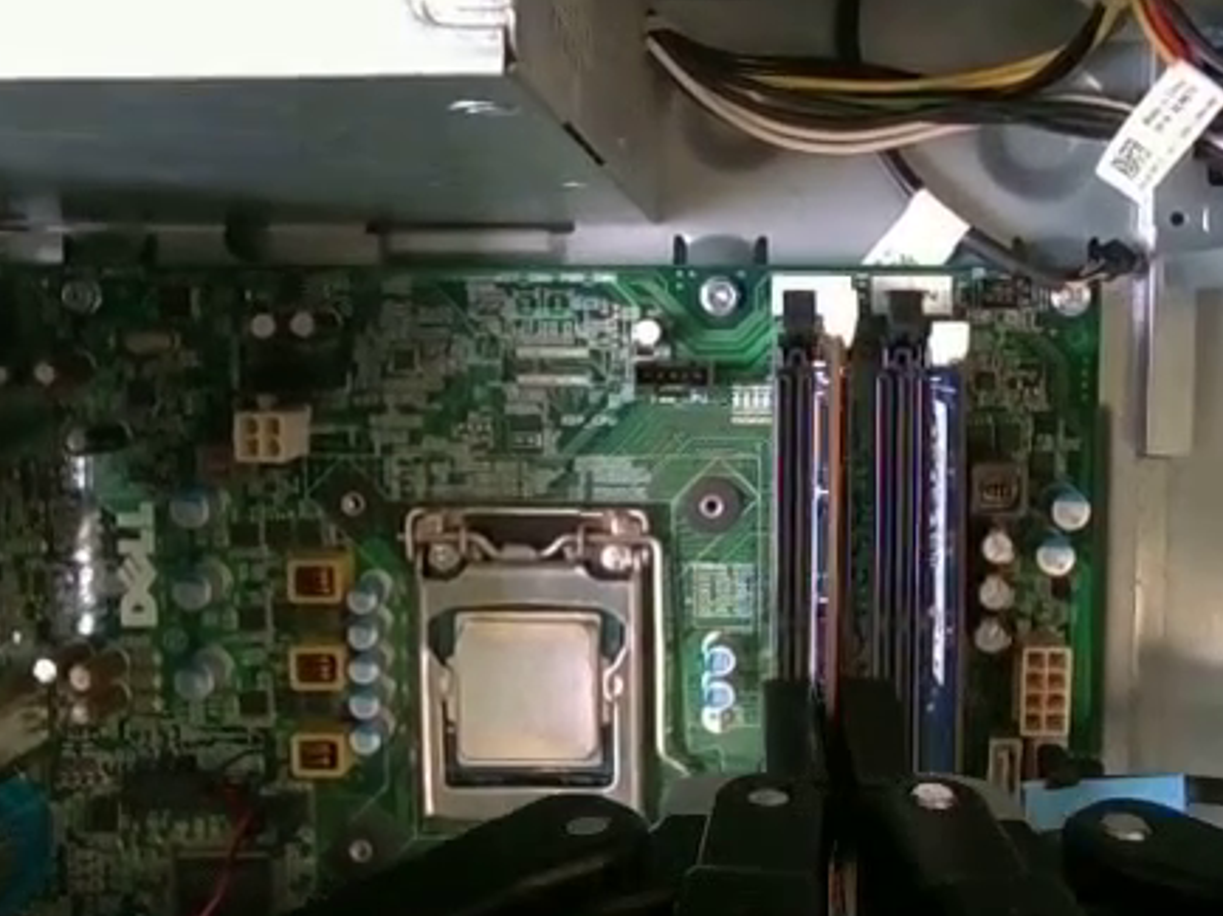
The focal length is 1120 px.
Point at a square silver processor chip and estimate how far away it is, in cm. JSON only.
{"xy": [522, 663], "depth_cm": 23.0}
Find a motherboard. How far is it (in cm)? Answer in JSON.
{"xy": [322, 565], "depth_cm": 22.6}
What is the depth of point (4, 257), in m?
0.229
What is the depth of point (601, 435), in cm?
23.2
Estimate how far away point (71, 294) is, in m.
0.229
